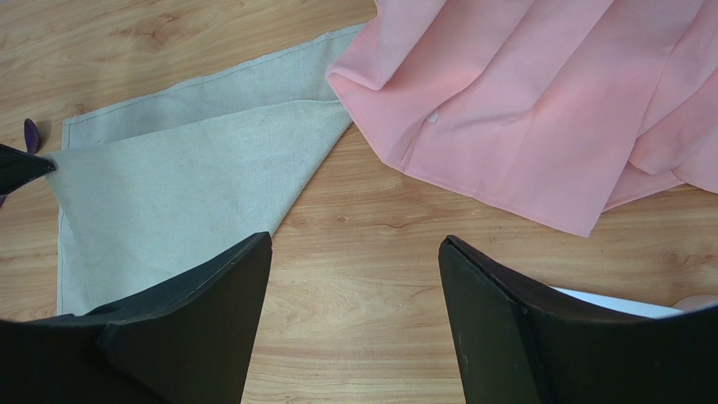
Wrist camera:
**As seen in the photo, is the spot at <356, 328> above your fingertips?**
No.

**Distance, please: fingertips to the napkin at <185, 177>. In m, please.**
About 0.373 m.

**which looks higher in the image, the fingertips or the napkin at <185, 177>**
The napkin at <185, 177>.

